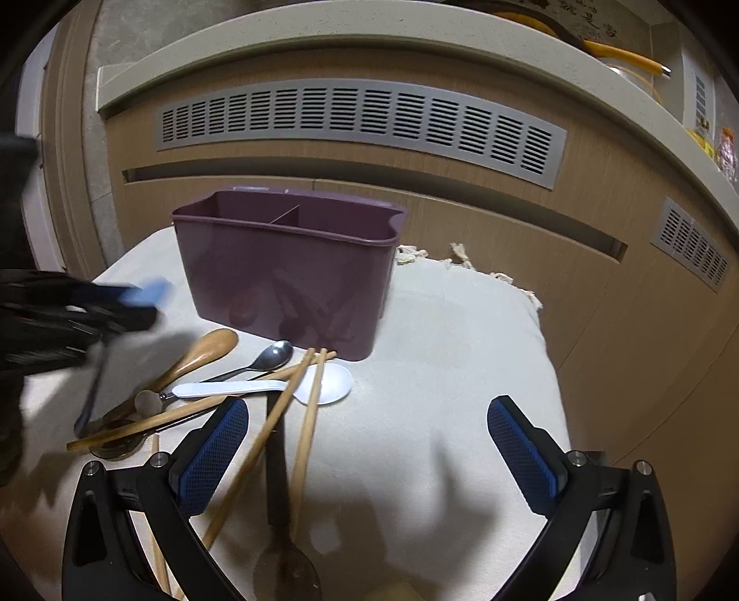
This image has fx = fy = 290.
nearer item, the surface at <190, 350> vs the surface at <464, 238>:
the surface at <190, 350>
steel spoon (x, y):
<270, 356>
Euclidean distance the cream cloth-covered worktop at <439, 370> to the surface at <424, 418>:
50 mm
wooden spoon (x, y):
<202, 353>
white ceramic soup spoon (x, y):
<276, 386>
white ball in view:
no
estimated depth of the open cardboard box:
not visible
